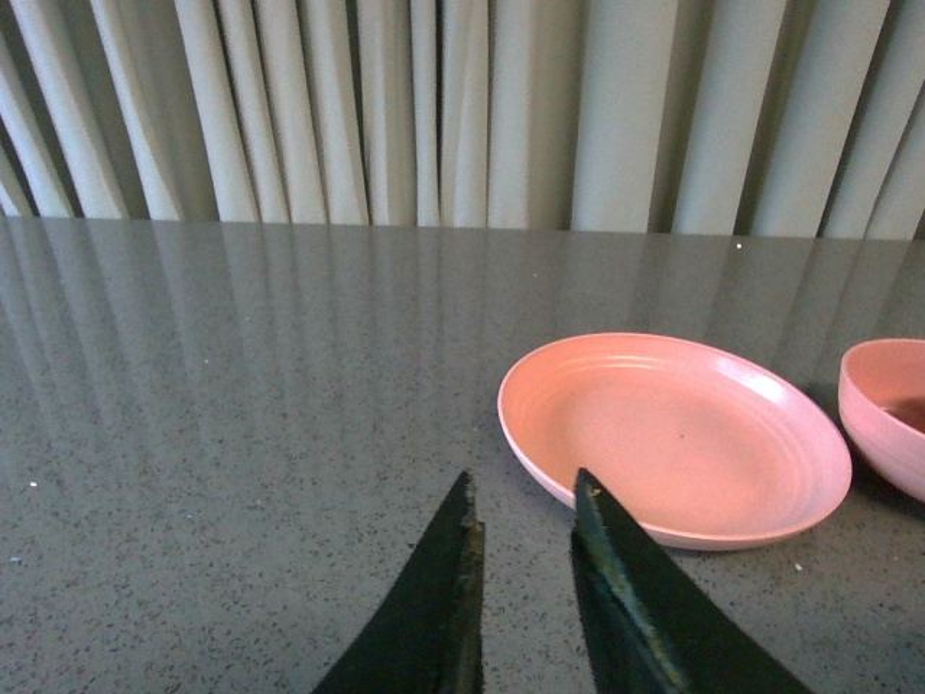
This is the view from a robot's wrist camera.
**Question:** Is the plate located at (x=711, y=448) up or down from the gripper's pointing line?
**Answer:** Down.

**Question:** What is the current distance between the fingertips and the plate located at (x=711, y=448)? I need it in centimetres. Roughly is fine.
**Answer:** 29 cm.

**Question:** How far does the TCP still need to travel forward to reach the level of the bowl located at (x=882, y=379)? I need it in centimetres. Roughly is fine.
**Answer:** 23 cm.

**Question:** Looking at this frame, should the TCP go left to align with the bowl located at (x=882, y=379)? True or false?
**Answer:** False.

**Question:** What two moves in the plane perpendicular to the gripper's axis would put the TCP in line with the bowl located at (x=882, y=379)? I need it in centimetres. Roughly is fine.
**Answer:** Right 26 cm, down 13 cm.

